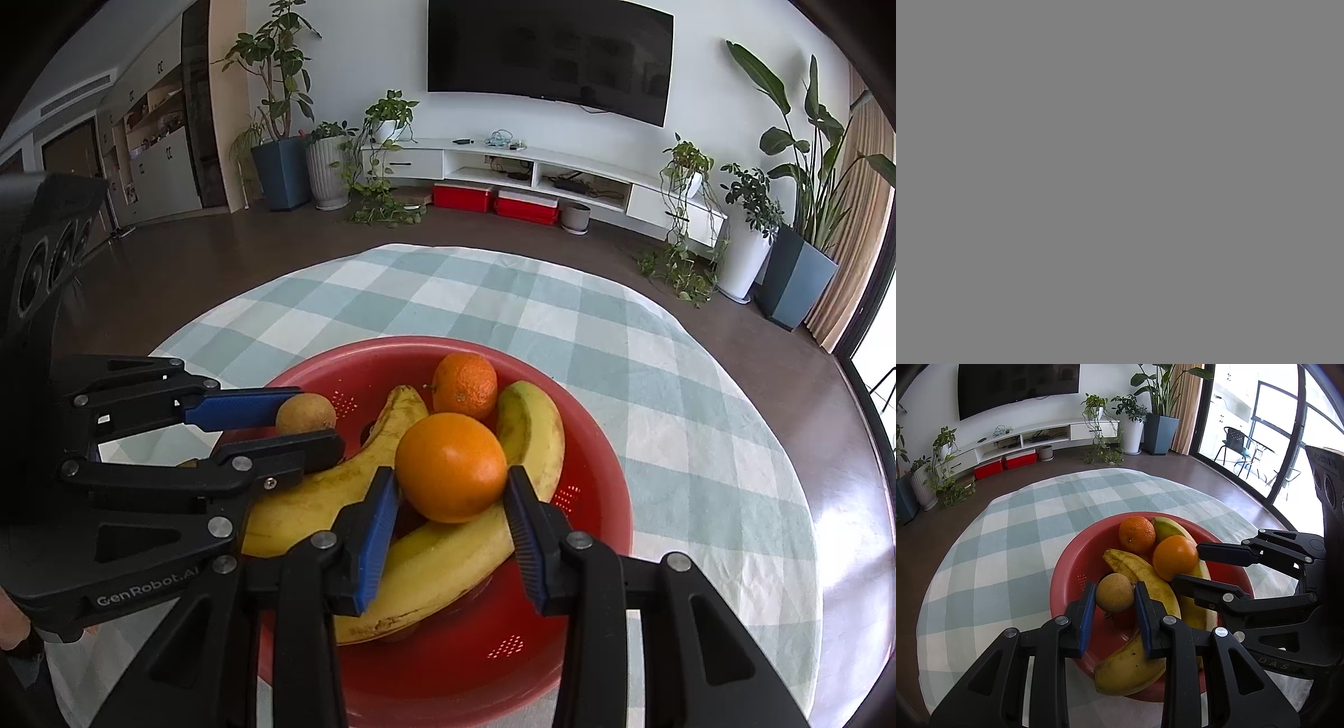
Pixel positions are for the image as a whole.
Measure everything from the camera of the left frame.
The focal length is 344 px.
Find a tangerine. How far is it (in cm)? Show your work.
Pixel: (465, 387)
Endpoints: (433, 379), (498, 390)
Size in pixels = √((498 - 433)² + (390 - 379)²) = 66 px
Actual size ≈ 3.2 cm
Depth = focal length × actual size / size in pixels = 344 × 3.2 / 66 = 16.7 cm
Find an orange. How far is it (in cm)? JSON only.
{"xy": [451, 466], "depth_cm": 10.2}
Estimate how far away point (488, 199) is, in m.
1.75
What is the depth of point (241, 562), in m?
0.07
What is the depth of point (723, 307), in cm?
130.2
